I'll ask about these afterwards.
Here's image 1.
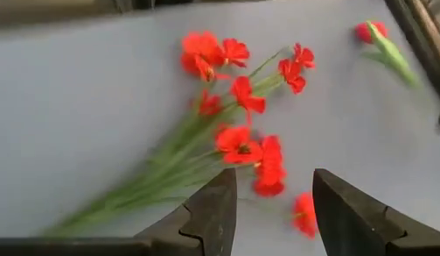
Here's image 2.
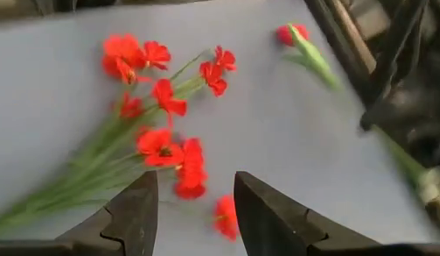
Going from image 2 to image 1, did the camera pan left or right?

Left

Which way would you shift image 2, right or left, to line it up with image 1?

Right

